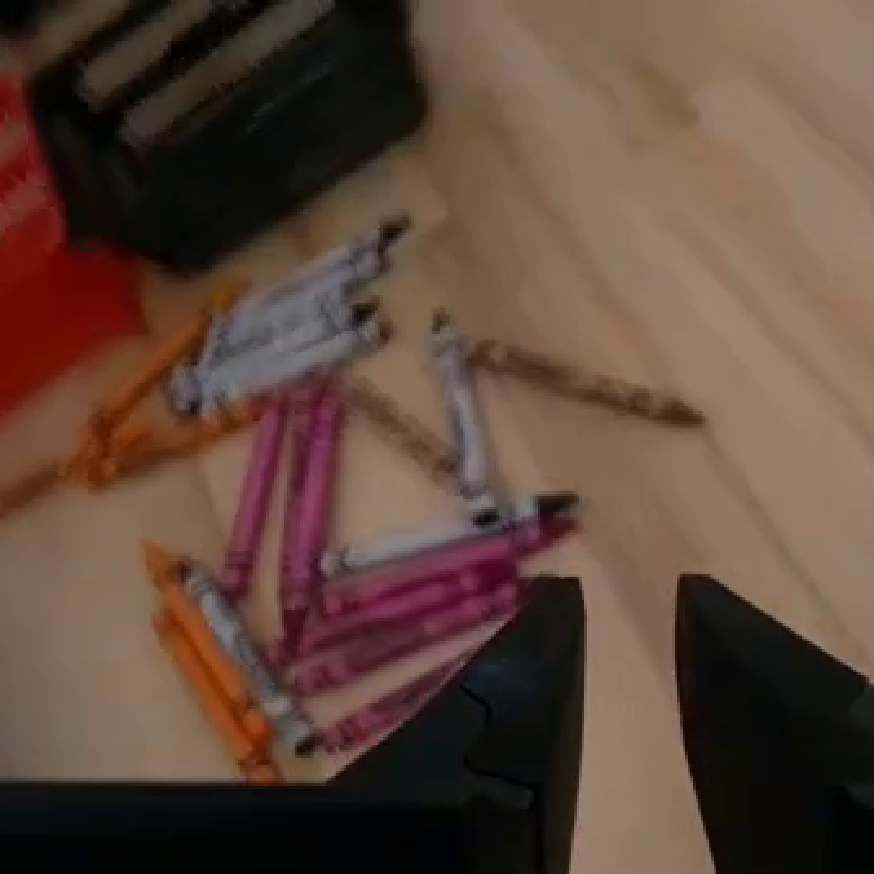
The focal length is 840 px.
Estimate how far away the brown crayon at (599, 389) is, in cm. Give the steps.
Actual size ≈ 8.6 cm
Edge pixels: (472, 349), (702, 421)
Size in pixels = √((702 - 472)² + (421 - 349)²) = 241 px
Distance = focal length × actual size / size in pixels = 840 × 8.6 / 241 = 30.0 cm
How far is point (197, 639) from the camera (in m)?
0.287
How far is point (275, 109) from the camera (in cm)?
32.3
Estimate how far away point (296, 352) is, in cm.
32.0
